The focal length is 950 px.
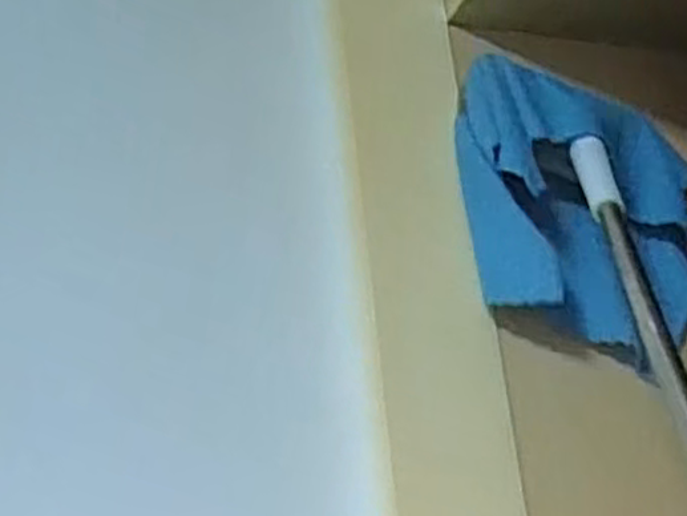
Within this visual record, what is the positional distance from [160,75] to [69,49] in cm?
7.4

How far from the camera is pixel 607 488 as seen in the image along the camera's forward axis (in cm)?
66.4

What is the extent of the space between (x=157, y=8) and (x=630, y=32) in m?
0.464

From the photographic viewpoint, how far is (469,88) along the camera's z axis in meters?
0.767

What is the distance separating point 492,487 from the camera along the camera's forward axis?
64.8 centimetres

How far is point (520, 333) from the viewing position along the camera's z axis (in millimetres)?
707

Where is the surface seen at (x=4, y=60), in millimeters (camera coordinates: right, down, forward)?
(-260, -151, 738)

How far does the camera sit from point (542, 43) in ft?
3.175

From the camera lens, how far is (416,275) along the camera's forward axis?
2.279 ft

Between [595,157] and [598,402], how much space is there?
179mm

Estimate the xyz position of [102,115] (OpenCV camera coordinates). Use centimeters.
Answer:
(-18.7, -11.1, 74.8)

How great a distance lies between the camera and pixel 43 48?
76.5 cm

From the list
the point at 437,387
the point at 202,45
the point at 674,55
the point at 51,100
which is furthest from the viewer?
the point at 674,55

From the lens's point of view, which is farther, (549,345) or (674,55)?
(674,55)

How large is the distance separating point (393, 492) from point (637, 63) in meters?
0.544

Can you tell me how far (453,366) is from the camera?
67.3 centimetres

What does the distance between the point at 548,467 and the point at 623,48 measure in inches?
18.89

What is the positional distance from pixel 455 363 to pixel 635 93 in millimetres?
433

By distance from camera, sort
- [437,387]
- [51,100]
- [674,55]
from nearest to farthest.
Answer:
[437,387] → [51,100] → [674,55]

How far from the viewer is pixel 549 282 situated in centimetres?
68.0

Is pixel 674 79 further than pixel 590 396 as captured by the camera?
Yes

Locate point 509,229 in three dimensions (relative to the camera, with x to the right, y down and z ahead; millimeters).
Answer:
(121, -21, 691)

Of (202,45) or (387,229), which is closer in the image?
(387,229)
